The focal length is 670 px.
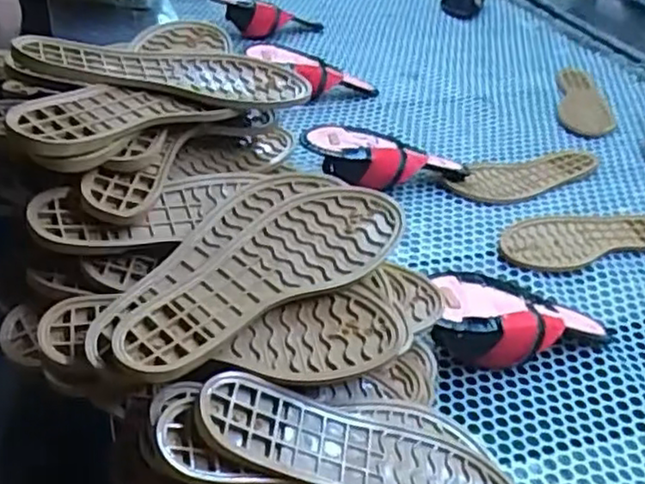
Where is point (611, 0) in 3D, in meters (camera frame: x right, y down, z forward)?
(0.619, -0.521, 1.542)

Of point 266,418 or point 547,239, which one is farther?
point 547,239

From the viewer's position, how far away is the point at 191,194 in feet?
1.78

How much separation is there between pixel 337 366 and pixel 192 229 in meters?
0.16

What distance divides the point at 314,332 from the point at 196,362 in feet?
0.31

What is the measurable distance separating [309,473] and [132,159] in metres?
0.27

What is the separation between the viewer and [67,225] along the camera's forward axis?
48.1 centimetres

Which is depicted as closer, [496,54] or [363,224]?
[363,224]

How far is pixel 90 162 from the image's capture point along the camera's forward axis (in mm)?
483

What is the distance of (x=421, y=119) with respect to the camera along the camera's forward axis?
1.07m

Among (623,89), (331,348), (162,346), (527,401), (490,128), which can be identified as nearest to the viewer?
(162,346)

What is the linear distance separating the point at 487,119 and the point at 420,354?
609 millimetres

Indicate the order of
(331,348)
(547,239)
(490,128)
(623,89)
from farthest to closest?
(623,89)
(490,128)
(547,239)
(331,348)

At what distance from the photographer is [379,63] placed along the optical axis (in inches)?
48.84

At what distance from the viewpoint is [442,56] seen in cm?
124.8

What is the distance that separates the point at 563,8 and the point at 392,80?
551 mm

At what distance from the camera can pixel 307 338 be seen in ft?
1.58

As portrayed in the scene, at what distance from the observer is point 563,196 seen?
90.9cm

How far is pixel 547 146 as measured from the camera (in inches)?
40.79

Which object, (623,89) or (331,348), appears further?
(623,89)

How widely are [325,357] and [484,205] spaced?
1.554 ft

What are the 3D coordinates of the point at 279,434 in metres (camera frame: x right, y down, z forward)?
(-0.030, 0.130, 0.443)

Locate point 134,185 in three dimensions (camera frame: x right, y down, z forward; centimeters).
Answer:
(-14.6, -4.4, 50.9)
